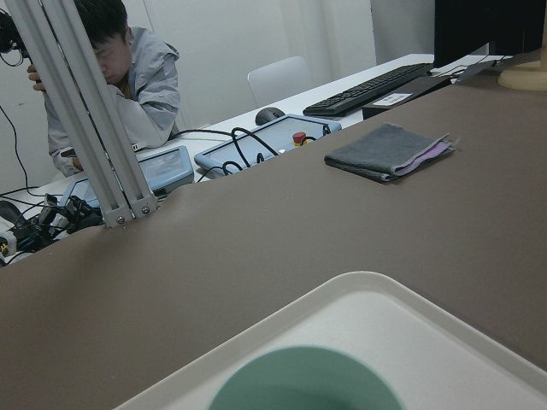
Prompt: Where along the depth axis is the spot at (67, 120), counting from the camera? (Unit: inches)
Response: 17.9 inches.

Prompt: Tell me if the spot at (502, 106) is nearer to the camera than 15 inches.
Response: No.

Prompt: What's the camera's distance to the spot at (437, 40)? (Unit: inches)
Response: 29.3 inches.

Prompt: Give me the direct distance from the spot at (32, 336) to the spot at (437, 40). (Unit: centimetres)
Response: 78.1 centimetres.

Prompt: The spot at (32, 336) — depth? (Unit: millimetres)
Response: 358 millimetres.

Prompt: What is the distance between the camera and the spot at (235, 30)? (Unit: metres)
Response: 2.496 metres.

